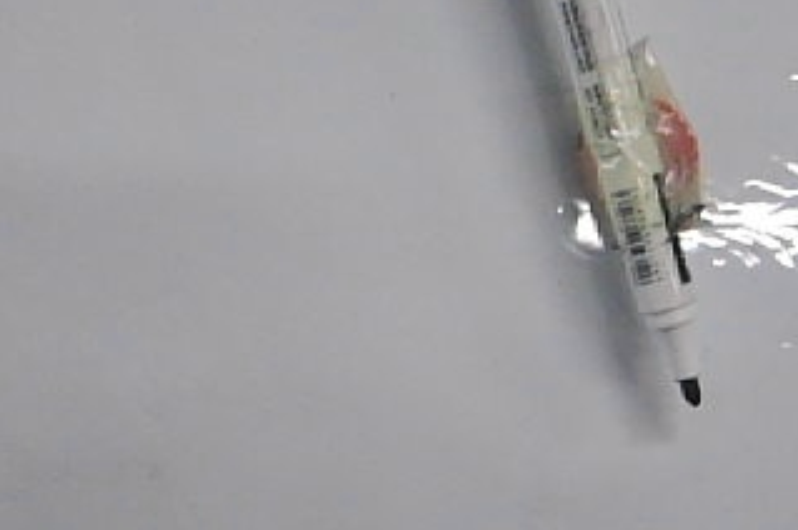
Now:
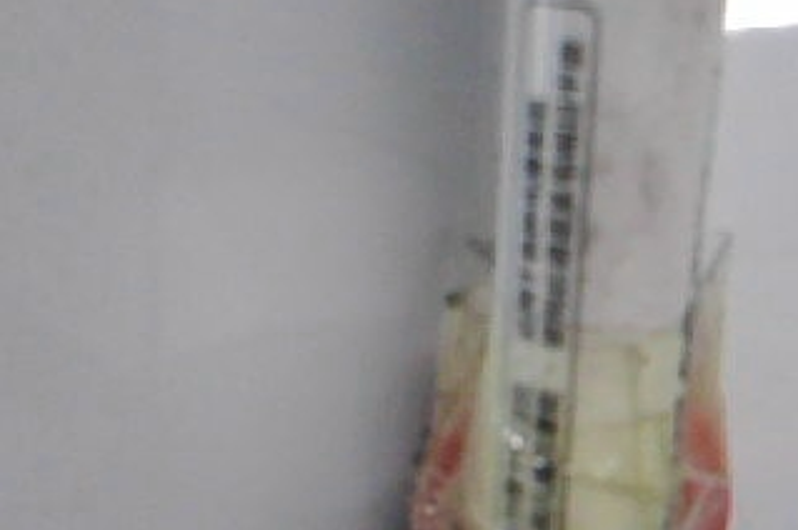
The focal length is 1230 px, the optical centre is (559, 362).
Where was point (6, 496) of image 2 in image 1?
[457, 127]
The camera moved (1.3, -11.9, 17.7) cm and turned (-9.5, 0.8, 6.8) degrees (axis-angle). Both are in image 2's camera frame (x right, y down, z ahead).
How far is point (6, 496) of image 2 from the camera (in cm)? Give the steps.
Same point in image 1: (457, 127)
Lens distortion: small
Corrected for the turn = (457, 127) rotated by (9.5, -0.8, -6.8) degrees = (394, -78)
Shift in y = -78 - 496 = -574 px
Pixels from centre = -78 - 362 = -440 px
Depth = (focal length * move down - pixels from centre * move ahead) / shift = (1230 * (-11.9) - (-440) * 17.7) / (-574) = (-14637 - (-7788)) / (-574) = -6849 / (-574) = 11.9 cm
